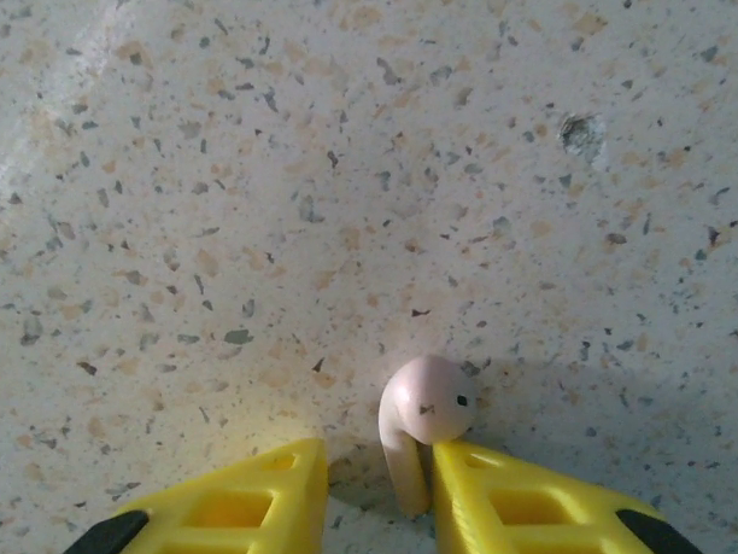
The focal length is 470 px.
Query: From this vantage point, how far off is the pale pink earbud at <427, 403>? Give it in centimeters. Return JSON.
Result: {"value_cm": 8.3}
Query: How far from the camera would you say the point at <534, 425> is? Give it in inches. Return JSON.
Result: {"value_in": 3.7}
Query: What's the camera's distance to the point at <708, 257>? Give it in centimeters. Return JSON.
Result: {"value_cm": 8.9}
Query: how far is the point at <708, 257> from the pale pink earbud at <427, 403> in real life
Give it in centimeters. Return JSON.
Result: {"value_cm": 6.1}
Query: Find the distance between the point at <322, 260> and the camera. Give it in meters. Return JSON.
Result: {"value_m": 0.087}
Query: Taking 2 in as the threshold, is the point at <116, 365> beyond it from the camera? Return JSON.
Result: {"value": true}
